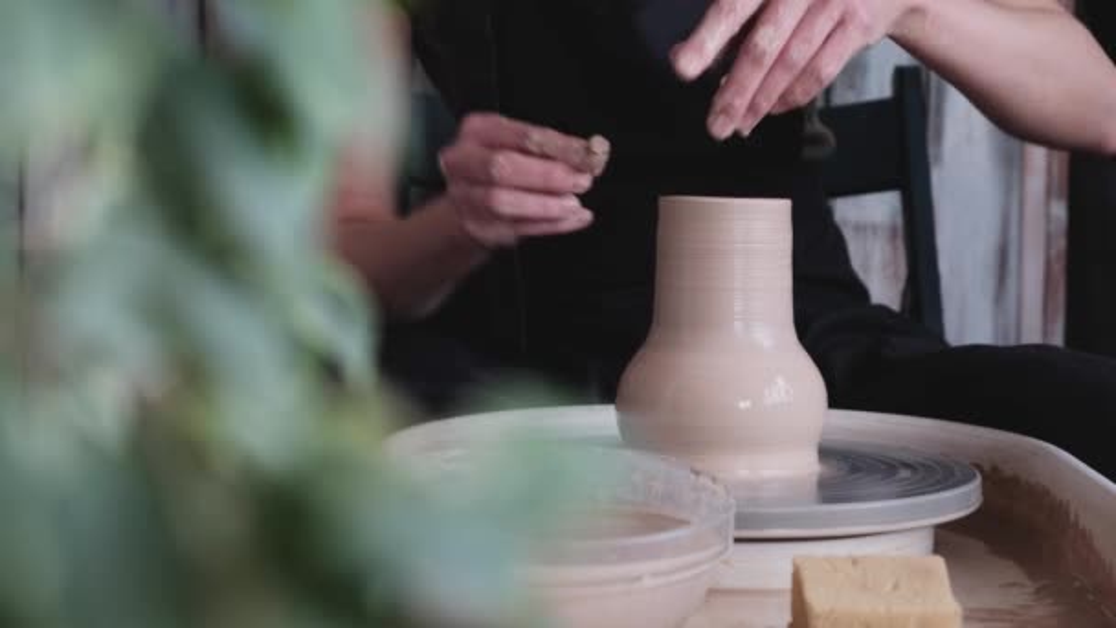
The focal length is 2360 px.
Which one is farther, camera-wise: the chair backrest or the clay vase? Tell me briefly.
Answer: The chair backrest is the farther one.
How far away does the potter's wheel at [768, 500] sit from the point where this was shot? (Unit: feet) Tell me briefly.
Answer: Looks like 4.2 feet.
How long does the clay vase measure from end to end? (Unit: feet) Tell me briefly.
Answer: 0.5 feet.
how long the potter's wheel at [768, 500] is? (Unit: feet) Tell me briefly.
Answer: It measures roughly 1.1 feet.
